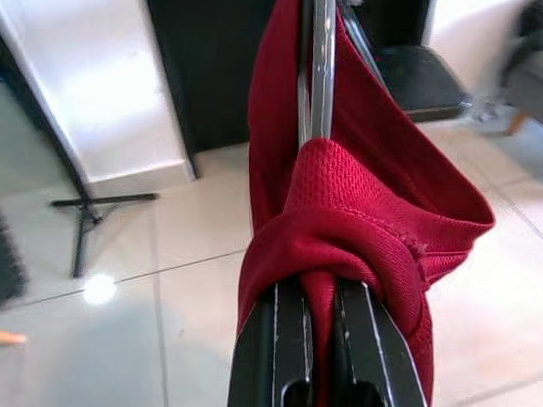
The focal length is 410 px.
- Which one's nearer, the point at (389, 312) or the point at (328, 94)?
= point at (389, 312)
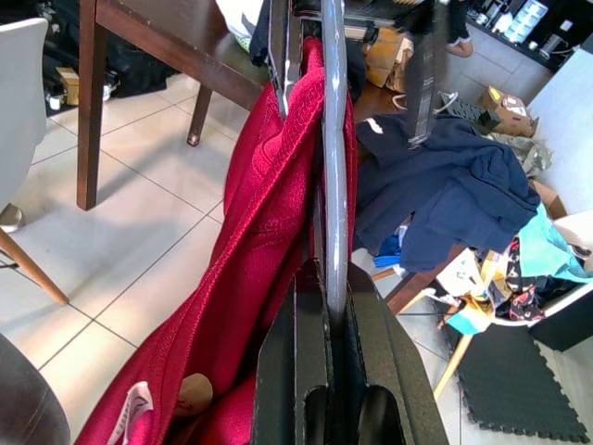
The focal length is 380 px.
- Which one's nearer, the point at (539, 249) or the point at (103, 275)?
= point at (539, 249)
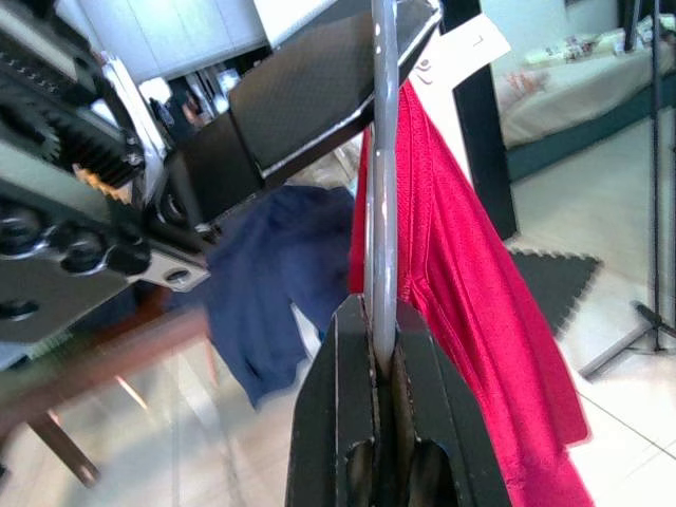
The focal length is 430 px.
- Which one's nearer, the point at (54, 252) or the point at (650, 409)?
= point at (54, 252)
